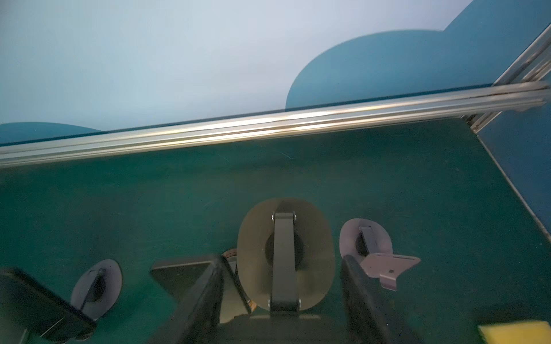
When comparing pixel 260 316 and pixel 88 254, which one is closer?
pixel 260 316

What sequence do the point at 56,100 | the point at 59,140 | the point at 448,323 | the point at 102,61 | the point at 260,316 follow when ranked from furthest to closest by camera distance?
the point at 59,140 > the point at 56,100 > the point at 102,61 > the point at 448,323 > the point at 260,316

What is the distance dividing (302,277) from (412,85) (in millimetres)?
377

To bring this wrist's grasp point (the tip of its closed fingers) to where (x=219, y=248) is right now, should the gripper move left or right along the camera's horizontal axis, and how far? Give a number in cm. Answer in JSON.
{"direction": "left", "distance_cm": 10.1}

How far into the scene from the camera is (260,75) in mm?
329

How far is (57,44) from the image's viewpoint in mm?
277

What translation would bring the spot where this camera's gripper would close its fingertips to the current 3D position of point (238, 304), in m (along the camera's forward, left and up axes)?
(0.111, 0.040, -0.094)

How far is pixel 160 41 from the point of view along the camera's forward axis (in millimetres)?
280

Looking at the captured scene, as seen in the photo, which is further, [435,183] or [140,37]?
[435,183]

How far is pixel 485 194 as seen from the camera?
13.32 inches

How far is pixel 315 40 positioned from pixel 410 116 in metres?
0.217

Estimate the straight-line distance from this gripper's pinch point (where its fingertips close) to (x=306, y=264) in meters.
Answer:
0.072

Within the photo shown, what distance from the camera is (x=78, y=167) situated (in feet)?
1.523

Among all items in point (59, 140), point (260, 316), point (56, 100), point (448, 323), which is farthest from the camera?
point (59, 140)

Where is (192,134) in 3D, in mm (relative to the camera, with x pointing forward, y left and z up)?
(368, 161, 44)

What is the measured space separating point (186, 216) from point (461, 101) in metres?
0.541

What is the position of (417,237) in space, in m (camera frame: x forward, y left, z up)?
(0.319, -0.231, -0.122)

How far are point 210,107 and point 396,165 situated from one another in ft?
1.255

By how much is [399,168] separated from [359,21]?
10.18 inches

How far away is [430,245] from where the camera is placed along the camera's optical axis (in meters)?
0.311

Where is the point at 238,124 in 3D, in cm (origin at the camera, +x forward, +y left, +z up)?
(36.5, 7.4, 6.0)

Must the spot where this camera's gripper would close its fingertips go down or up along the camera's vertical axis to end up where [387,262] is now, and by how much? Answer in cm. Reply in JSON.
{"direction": "down", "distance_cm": 6.9}

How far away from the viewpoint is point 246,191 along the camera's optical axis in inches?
15.34

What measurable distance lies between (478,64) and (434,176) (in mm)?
192

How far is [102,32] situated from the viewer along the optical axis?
10.49 inches

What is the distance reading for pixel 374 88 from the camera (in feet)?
1.182

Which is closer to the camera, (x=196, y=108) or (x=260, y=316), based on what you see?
(x=260, y=316)
